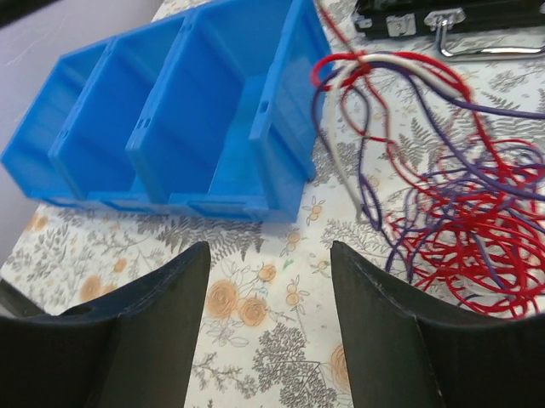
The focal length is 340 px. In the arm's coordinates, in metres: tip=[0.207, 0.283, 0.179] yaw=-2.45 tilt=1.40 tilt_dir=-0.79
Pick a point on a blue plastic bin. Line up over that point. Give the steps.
Blue plastic bin: pixel (186, 119)
Where the gripper would land: (362, 315)
Offset right in the image ~ -0.152 m
Offset up in the image ~ 0.215 m
Image right, in the arm's axes = (cos(yaw), sin(yaw)) = (cos(-2.45), sin(-2.45)) = (-0.770, -0.638)
Image up, in the arm's axes = (-sin(yaw), cos(yaw)) = (0.638, -0.770)
Move = offset right * image right + offset up * image up = -0.152 * (-0.770, -0.638) + 0.215 * (0.638, -0.770) = (0.254, -0.069) m
Goal = tip + move = (0.207, 0.283) + (0.254, -0.069) = (0.461, 0.214) m
Distance to move = sqrt(0.254**2 + (-0.069)**2) = 0.263 m
Lined up already (within 0.02 m)? 0.263 >= 0.02, so no
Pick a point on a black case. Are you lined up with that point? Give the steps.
Black case: pixel (485, 16)
Where the gripper would land: (362, 315)
Offset right in the image ~ 0.160 m
Offset up in the image ~ 0.261 m
Image right, in the arm's axes = (cos(yaw), sin(yaw)) = (cos(-2.45), sin(-2.45)) = (-0.770, -0.638)
Image up, in the arm's axes = (-sin(yaw), cos(yaw)) = (0.638, -0.770)
Move = offset right * image right + offset up * image up = 0.160 * (-0.770, -0.638) + 0.261 * (0.638, -0.770) = (0.043, -0.303) m
Goal = tip + move = (0.207, 0.283) + (0.043, -0.303) = (0.250, -0.020) m
Distance to move = sqrt(0.043**2 + (-0.303)**2) = 0.306 m
Lined up (within 0.02 m)? 0.306 >= 0.02, so no
